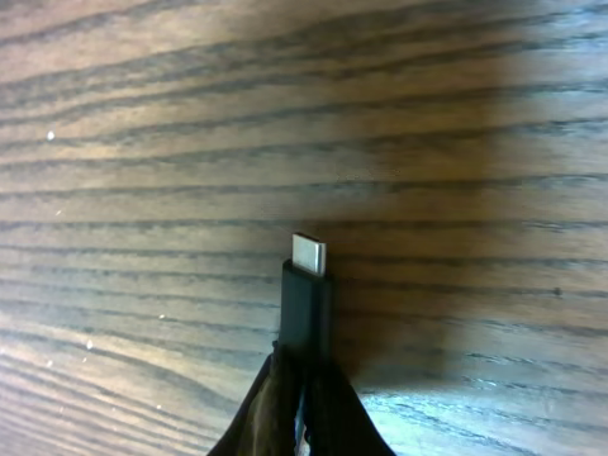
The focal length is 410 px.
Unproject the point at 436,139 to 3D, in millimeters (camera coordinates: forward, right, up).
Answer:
(73, 24, 16)

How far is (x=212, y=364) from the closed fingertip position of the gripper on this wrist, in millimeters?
29

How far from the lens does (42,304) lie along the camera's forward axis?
118mm

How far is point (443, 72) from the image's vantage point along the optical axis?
0.227 ft

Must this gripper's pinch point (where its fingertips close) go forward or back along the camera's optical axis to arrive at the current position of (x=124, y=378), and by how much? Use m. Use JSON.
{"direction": "forward", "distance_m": 0.023}

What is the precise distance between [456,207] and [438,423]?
0.051 m

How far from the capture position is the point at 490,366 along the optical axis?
84 mm

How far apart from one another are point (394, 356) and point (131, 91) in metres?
0.081

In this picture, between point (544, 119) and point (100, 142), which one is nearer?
point (544, 119)

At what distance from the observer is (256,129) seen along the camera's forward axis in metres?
0.082

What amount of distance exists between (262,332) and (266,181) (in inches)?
1.45

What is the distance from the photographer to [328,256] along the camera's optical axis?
3.42 inches

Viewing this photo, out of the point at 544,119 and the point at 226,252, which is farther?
the point at 226,252

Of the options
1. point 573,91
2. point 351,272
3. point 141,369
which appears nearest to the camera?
point 573,91

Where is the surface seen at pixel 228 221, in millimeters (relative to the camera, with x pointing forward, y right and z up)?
(91, -16, 2)

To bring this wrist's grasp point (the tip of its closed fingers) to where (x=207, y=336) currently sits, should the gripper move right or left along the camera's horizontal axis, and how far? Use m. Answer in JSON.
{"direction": "left", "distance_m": 0.027}

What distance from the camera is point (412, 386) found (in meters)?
0.091

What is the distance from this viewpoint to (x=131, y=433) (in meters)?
0.125

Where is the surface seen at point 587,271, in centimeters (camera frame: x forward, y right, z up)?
(7.3, 5.2, -0.8)

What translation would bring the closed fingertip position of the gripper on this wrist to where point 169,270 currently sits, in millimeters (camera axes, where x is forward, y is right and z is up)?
(6, -35, 24)

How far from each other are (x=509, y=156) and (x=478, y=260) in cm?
2.0

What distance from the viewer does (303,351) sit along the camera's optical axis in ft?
0.288

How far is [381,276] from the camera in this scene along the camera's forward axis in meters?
0.085

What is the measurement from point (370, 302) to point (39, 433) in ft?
0.414

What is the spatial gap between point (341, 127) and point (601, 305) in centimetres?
5.9

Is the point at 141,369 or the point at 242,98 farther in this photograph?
the point at 141,369

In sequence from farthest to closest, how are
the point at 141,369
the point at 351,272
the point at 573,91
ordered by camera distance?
the point at 141,369
the point at 351,272
the point at 573,91
